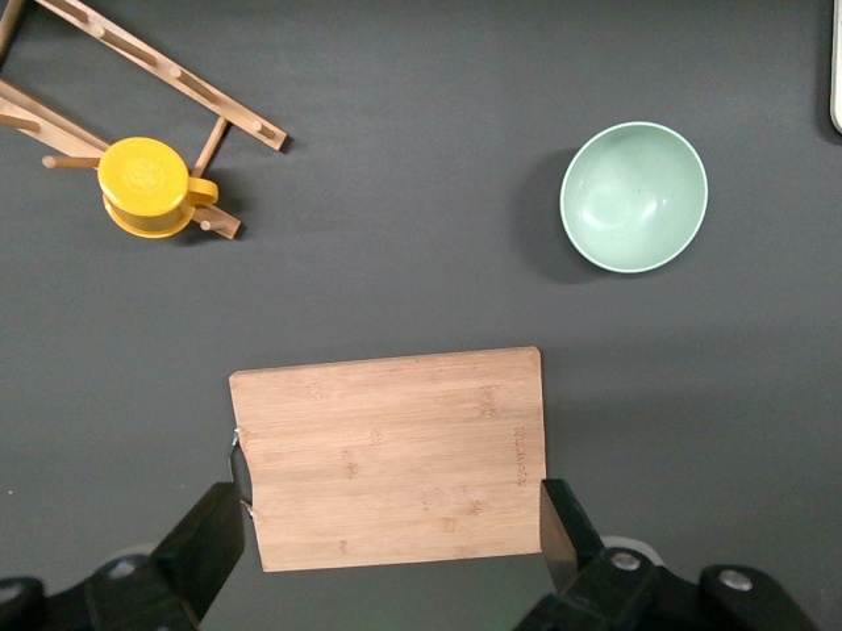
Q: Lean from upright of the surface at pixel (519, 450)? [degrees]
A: 89 deg
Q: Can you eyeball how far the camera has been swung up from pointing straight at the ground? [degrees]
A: 10 deg
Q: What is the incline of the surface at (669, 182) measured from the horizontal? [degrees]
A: 44 deg
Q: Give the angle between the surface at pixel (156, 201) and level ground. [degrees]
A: 28 deg
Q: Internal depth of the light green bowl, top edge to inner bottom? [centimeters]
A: 3.8 centimetres
